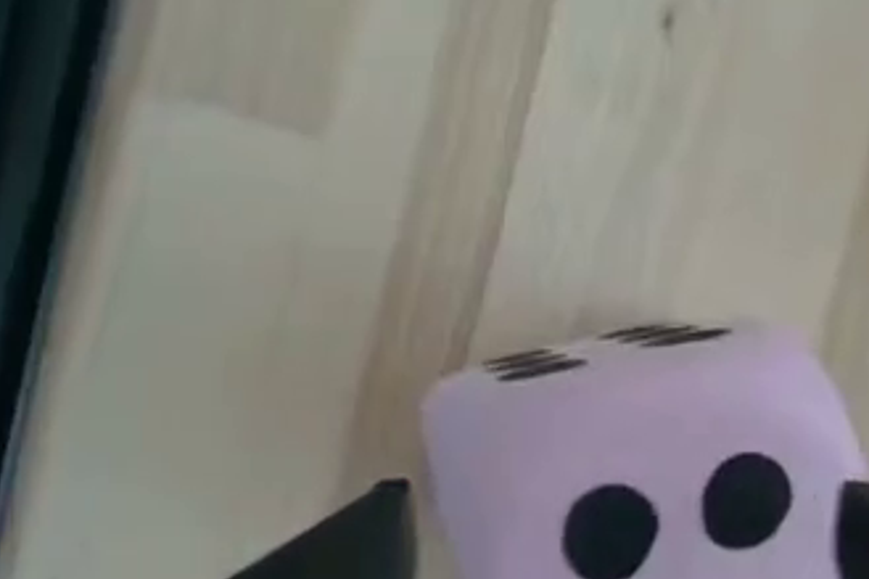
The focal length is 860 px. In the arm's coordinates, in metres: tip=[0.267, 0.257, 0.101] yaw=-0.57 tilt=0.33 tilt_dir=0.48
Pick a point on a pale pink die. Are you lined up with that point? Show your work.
Pale pink die: pixel (640, 419)
Where the gripper would land: (578, 464)
Error right in the picture ≈ 0.012 m
Error up in the picture ≈ 0.008 m
Picture right, in the arm's axes = (cos(yaw), sin(yaw)) = (cos(-0.57), sin(-0.57)) = (0.842, -0.540)
Picture up, in the arm's axes = (-sin(yaw), cos(yaw)) = (0.540, 0.842)
Move = error right × picture right + error up × picture up = 0.012 × (0.842, -0.540) + 0.008 × (0.540, 0.842) = (0.014, 0.000) m
New position = tip + move = (0.267, 0.257) + (0.014, 0.000) = (0.281, 0.257) m
Distance to move = √(0.014² + 0.000²) = 0.014 m
Lined up (within 0.02 m)? 0.014 < 0.02, so yes
